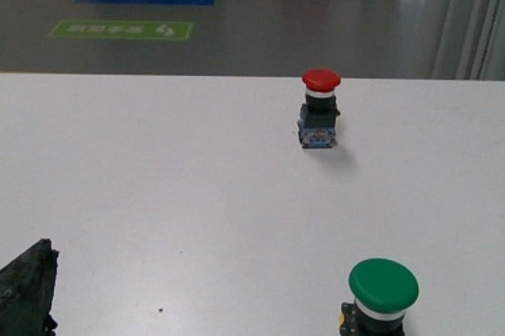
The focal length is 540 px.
**How do I reposition the tool tip sideways and up or down so it's aimed at the green-capped button at pixel 385,286?
(a) 7 centimeters right, then 14 centimeters up
(b) 7 centimeters right, then 14 centimeters down
(c) 7 centimeters left, then 14 centimeters down
(d) 7 centimeters left, then 14 centimeters up**
b

**Is the gripper going to be short of the green-capped button at pixel 385,286 even after moving 20 centimeters in the direction it points?
(a) No
(b) Yes**
a

**For the red button at pixel 318,79, what's the left/right correction for the gripper?
(a) 8 centimeters right
(b) 8 centimeters left**
a

**how far do the fingers have to go forward to get to the red button at pixel 318,79
(a) 41 centimeters
(b) 86 centimeters**
a

